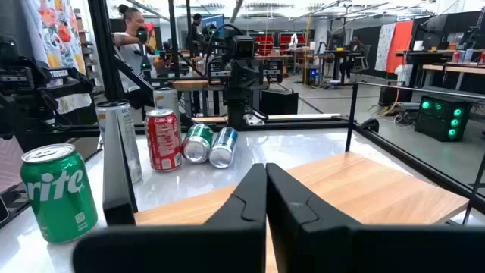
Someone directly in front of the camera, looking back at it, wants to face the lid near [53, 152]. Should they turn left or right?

right

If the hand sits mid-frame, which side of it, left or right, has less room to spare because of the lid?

left

